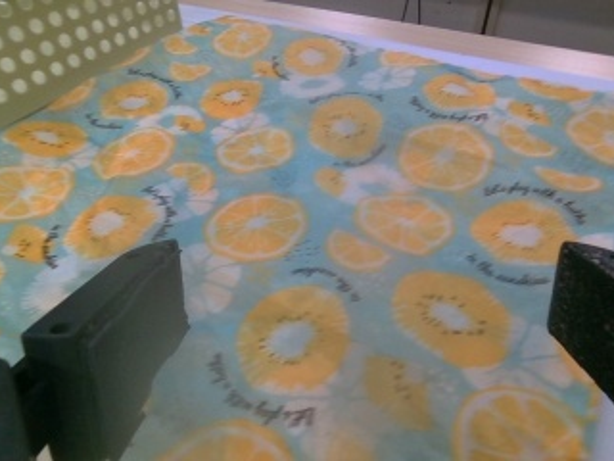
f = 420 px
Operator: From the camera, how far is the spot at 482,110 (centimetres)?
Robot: 25.2
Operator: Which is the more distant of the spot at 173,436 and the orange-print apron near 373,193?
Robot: orange-print apron near 373,193
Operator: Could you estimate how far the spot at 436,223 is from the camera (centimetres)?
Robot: 20.7
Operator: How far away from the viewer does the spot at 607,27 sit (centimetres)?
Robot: 118.3
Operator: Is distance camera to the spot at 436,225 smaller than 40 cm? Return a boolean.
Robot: true
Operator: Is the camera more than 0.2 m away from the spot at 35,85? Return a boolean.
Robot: true
